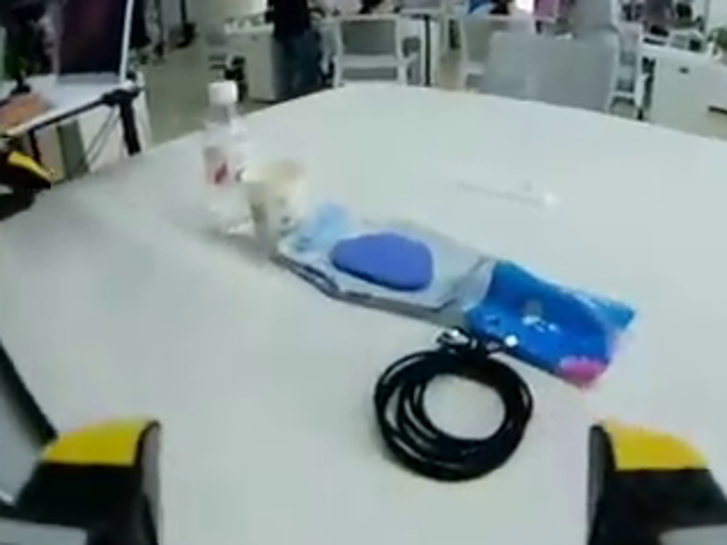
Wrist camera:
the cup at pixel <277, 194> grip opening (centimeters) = 6.5
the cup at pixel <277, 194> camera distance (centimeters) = 50.2
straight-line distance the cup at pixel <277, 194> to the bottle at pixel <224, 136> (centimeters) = 9.6
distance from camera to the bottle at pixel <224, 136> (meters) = 0.521
